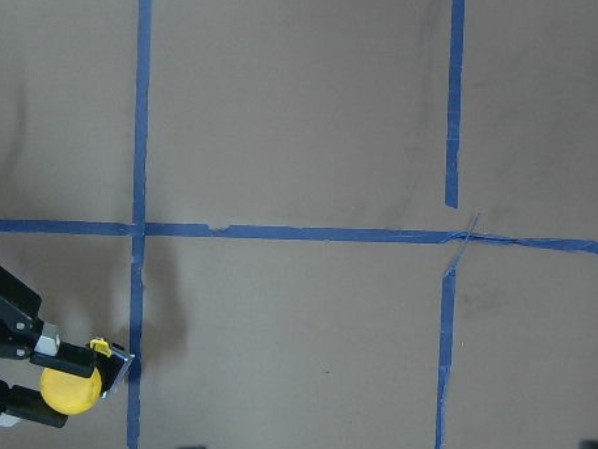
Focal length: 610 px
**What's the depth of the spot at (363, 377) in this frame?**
I'd estimate 0.473m.

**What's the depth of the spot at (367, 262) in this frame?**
I'd estimate 0.472m.

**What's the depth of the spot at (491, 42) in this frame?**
I'd estimate 0.463m.

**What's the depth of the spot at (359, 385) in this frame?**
I'd estimate 0.474m.

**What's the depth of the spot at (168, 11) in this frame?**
I'd estimate 0.479m.

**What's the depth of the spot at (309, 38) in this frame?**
I'd estimate 0.472m.

